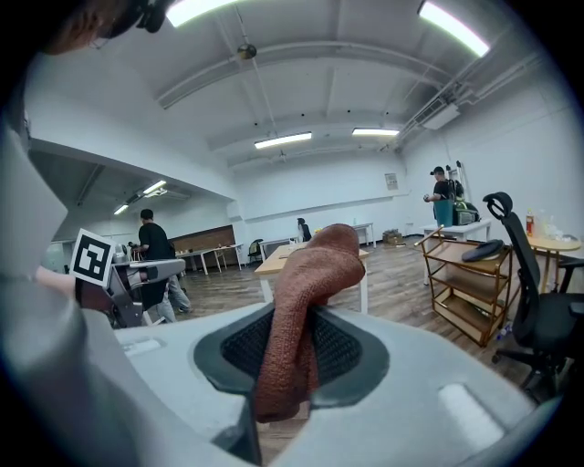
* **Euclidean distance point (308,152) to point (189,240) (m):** 4.99
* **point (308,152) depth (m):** 3.57
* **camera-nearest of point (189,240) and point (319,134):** point (319,134)
